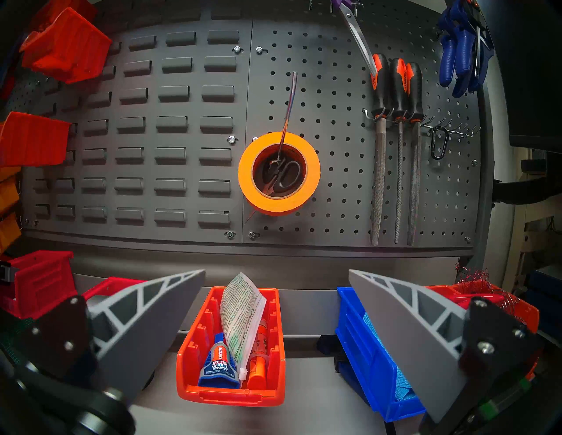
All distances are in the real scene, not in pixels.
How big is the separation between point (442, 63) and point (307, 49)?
21.3 centimetres

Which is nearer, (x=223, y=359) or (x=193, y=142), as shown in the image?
(x=223, y=359)

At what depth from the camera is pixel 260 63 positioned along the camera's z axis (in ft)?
1.046

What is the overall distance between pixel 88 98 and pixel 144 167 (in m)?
0.177

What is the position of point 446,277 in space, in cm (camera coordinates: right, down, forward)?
(40.2, 14.6, 45.4)

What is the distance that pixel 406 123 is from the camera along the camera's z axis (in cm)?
33.4

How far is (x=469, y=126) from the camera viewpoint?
1.147 ft

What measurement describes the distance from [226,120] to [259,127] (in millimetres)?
54

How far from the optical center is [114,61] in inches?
11.81

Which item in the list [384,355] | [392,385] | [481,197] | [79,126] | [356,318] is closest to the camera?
[392,385]

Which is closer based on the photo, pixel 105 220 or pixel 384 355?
pixel 384 355

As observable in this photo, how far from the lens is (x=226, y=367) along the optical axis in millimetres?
207

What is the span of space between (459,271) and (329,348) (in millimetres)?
322

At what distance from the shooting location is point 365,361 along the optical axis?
0.756 feet

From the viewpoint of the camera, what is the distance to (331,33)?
0.318 metres

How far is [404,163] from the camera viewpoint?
0.345 metres

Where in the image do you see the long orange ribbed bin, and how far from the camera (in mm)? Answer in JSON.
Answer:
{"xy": [231, 397], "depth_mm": 180}

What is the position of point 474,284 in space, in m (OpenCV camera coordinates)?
(0.383, 0.133, 0.347)
